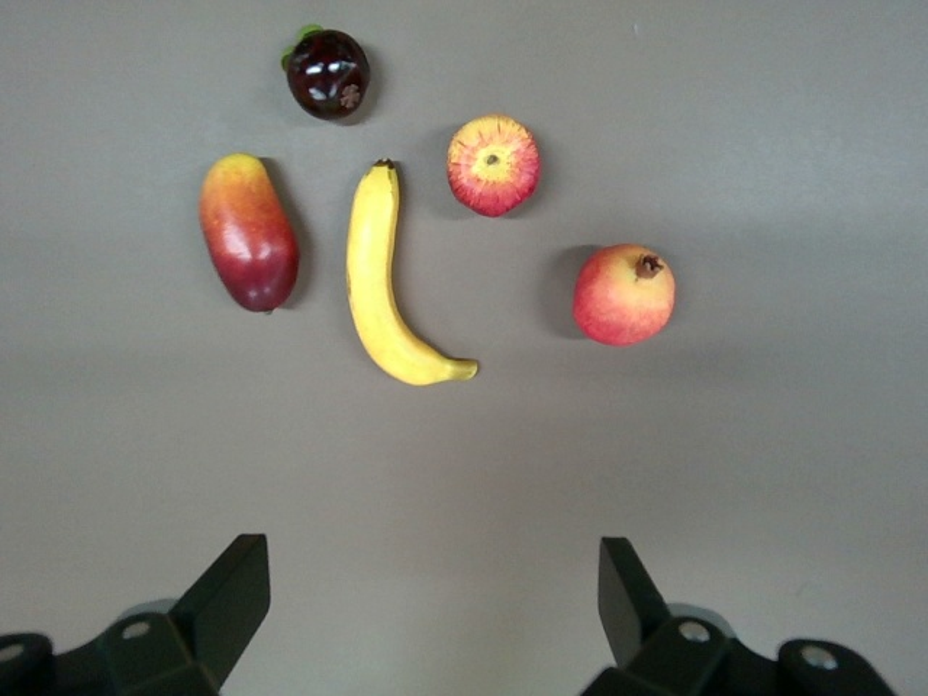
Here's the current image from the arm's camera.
How do I reposition the tool tip sideways and up or down so it's aimed at the apple located at (627,289)? Answer in millimeters. -> 125 mm right, 88 mm up.
How should I move — left/right, up/down — so the gripper aims at the banana located at (400,354)? Answer in millimeters. -> 46 mm left, 35 mm up.
The dark purple fruit located at (326,65) sits on which side of the fingers, left or right? -> Left.
on the wrist cam picture how far up or down is the dark purple fruit located at (326,65) from where the fingers aim
Answer in millimeters. -> 245 mm up.
